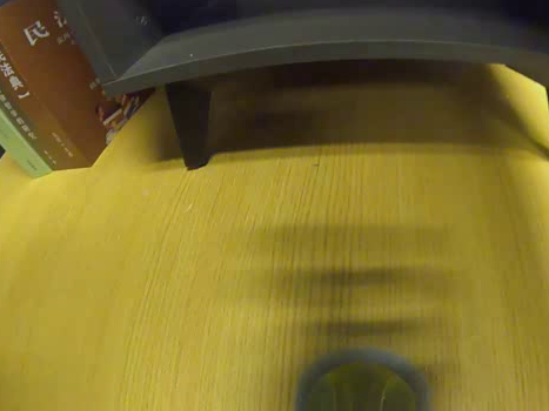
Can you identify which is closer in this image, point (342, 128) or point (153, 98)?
point (342, 128)

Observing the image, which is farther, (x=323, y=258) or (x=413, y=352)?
(x=323, y=258)

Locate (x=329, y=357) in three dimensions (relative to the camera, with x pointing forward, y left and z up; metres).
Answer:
(0.178, -0.026, -0.087)

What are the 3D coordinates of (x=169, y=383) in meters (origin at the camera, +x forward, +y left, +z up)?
(0.188, 0.063, -0.108)

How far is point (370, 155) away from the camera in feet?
0.890

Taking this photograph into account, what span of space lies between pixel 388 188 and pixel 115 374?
8.64 inches

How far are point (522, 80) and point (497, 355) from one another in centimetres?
32.0

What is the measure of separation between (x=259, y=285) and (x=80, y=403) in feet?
0.484

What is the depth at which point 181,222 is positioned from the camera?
26.6 cm

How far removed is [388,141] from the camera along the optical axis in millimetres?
279

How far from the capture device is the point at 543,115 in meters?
0.274

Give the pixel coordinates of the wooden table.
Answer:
[67, 317]

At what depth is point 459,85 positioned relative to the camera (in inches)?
12.66

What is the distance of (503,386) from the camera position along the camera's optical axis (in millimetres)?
143

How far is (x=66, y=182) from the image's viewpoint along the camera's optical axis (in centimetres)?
34.9

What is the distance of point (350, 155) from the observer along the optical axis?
275 mm

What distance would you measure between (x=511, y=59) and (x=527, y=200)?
4.35 inches

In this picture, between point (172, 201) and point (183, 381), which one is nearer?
point (183, 381)
